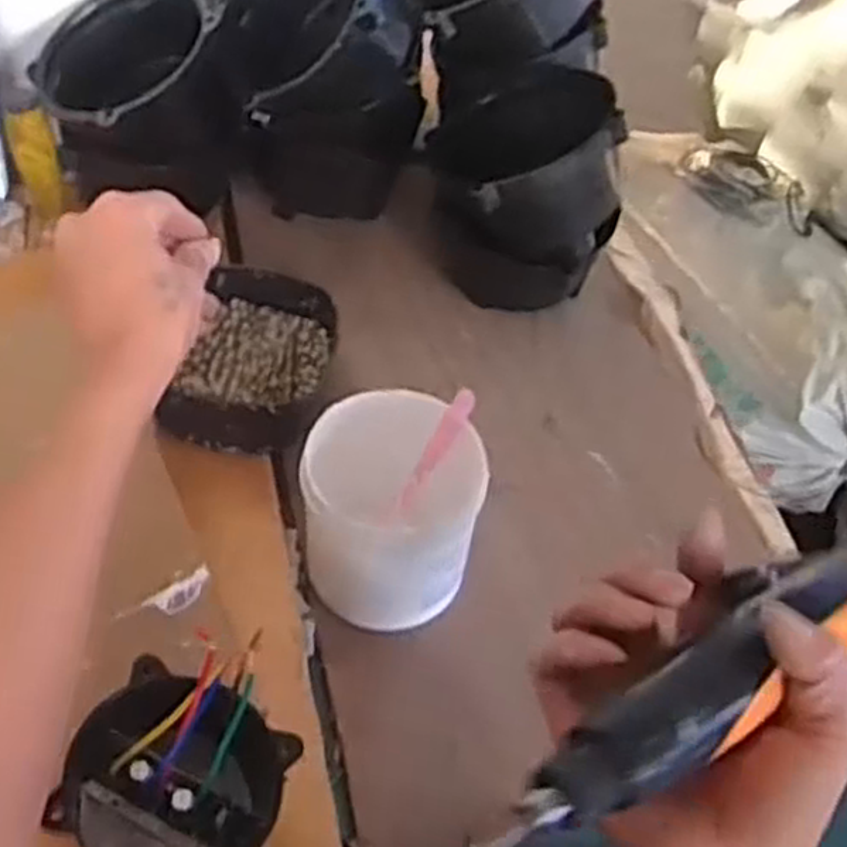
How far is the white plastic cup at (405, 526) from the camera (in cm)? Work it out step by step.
Edge pixels: (393, 389), (393, 634)
Actual span: about 13.6 cm
Span in pixels = 634 - 389 = 245 px
Focal length: about 1050 px
Distance from the camera = focal length * actual span / span in pixels = 1050 * 13.6 / 245 = 58.3 cm
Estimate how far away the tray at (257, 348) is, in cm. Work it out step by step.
Edge pixels: (281, 273), (219, 451)
Actual span: about 12.1 cm
Span in pixels = sqrt((281 - 219)^2 + (451 - 273)^2) = 188 px
Distance from the camera = focal length * actual span / span in pixels = 1050 * 12.1 / 188 = 67.6 cm
